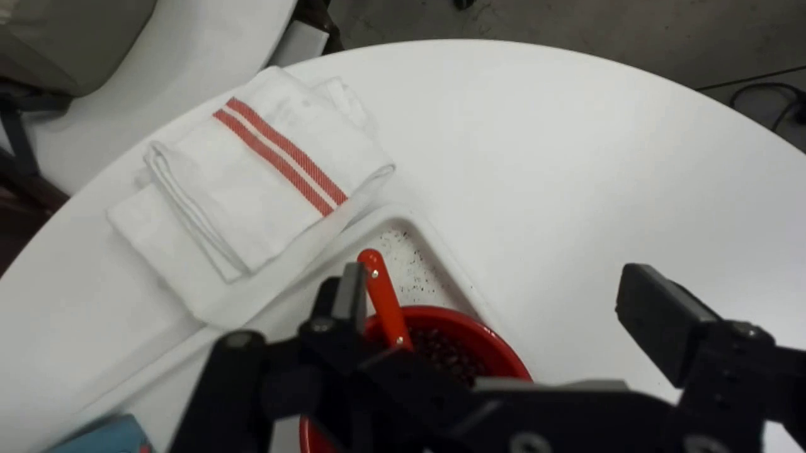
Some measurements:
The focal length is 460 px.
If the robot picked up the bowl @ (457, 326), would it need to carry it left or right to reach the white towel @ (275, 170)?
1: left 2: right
1
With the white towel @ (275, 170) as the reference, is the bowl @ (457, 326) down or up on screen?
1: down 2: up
1
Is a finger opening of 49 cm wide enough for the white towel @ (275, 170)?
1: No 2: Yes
2
